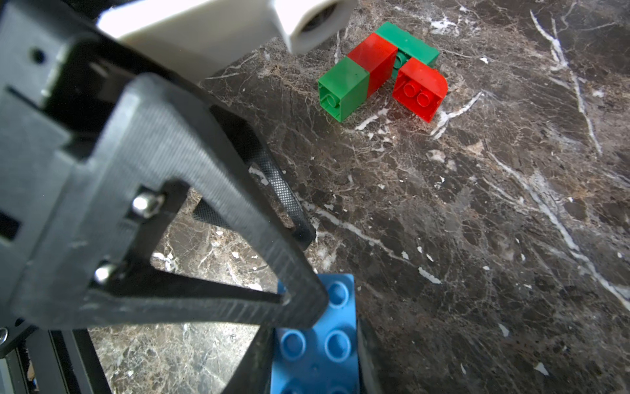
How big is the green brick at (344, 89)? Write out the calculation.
True size ≈ 4.3 cm
Edges: (328, 71), (359, 105)
Size in pixels = √((359 - 328)² + (105 - 71)²) = 46 px
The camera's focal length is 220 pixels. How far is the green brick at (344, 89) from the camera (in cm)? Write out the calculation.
Distance from the camera = focal length × true size / size in pixels = 220 × 4.3 / 46 = 20.6 cm
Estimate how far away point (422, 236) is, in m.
0.186
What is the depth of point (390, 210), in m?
0.196
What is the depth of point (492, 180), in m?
0.194
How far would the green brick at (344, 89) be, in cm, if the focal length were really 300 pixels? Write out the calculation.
Distance from the camera = focal length × true size / size in pixels = 300 × 4.3 / 46 = 28.0 cm
